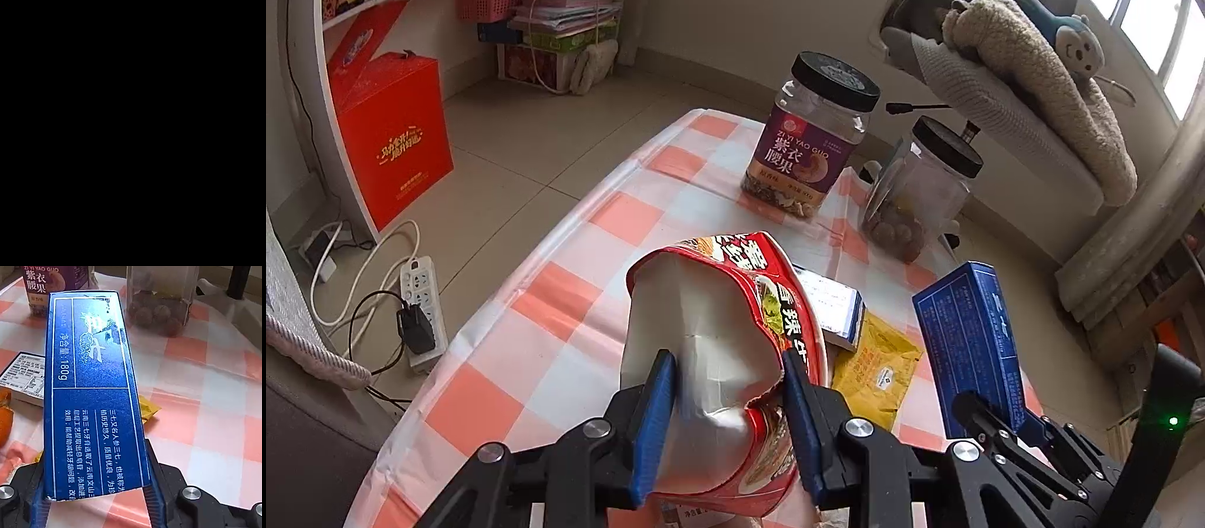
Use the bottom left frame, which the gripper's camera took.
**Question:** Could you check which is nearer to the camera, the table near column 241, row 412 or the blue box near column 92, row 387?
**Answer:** the blue box

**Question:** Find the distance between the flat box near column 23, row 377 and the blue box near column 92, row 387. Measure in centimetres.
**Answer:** 18.2 centimetres

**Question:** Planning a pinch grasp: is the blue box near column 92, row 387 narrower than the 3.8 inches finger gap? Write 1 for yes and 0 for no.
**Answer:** 1

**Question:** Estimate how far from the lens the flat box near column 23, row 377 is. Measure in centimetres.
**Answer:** 26.7 centimetres

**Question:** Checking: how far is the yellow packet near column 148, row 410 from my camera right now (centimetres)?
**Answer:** 24.0 centimetres

